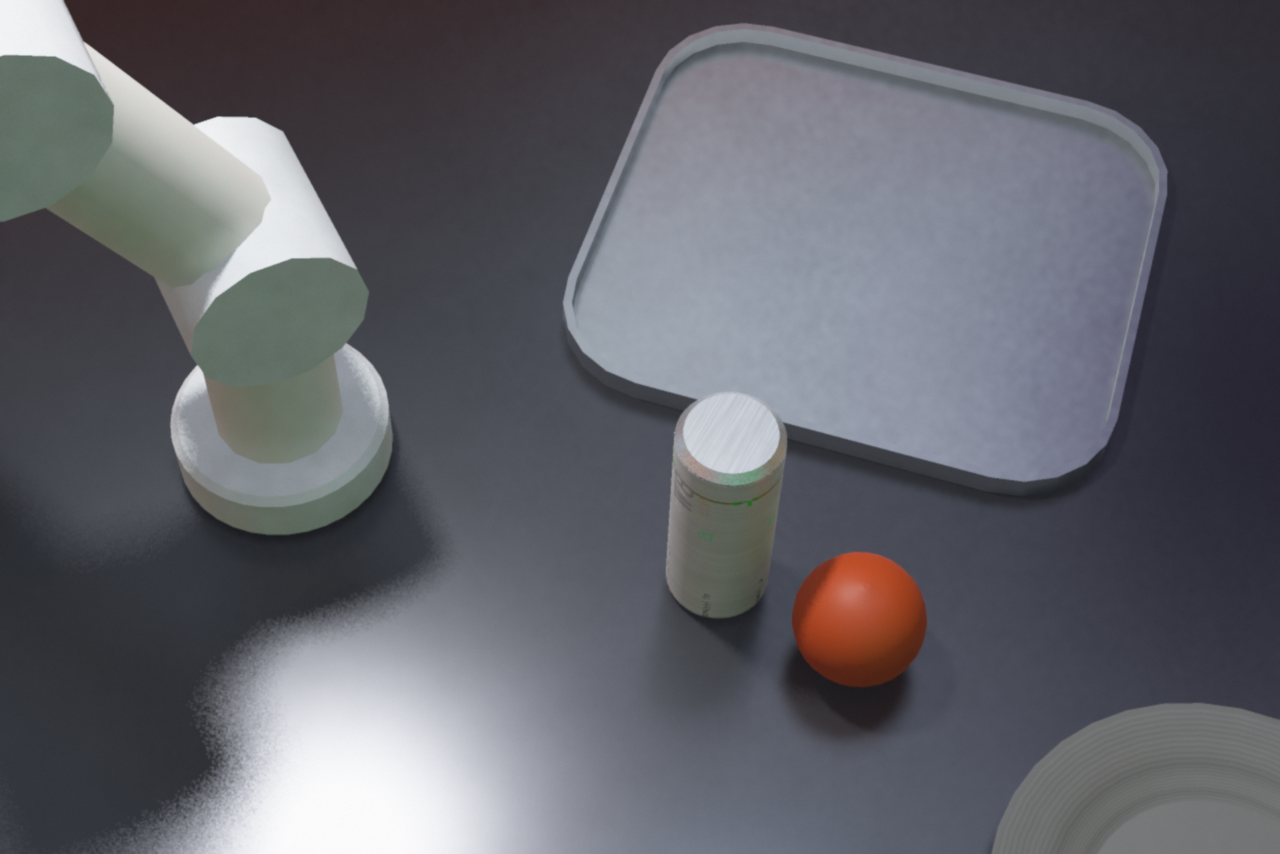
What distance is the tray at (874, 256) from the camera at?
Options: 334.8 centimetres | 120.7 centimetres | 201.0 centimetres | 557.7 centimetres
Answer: 120.7 centimetres
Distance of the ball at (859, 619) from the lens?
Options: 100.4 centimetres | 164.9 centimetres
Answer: 100.4 centimetres
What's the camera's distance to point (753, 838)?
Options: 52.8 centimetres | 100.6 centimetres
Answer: 100.6 centimetres
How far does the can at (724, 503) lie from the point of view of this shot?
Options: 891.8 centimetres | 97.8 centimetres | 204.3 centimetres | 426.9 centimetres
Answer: 97.8 centimetres
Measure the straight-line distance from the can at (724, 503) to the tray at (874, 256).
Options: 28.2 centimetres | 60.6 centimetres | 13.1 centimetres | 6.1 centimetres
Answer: 28.2 centimetres
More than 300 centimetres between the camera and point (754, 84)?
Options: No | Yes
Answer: No
